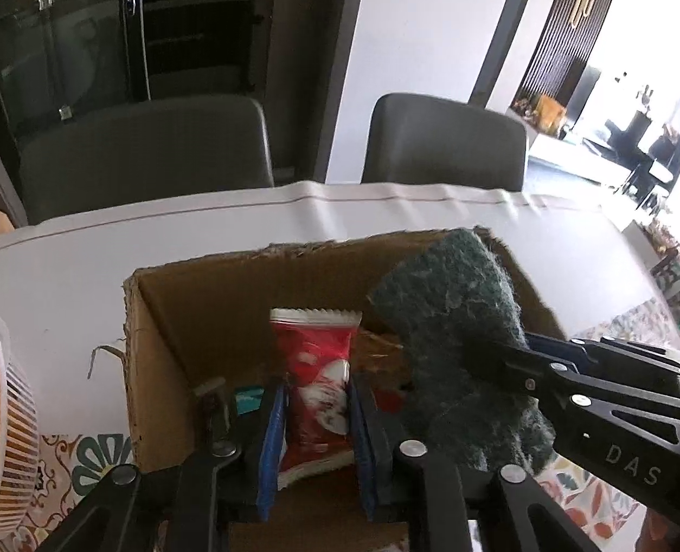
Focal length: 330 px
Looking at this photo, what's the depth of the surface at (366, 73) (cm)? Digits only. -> 110.0
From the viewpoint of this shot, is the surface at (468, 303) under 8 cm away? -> no
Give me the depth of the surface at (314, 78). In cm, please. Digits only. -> 125.2
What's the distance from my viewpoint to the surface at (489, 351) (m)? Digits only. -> 0.132
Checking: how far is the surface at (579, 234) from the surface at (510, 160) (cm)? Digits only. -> 21.1
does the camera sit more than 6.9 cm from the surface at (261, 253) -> yes
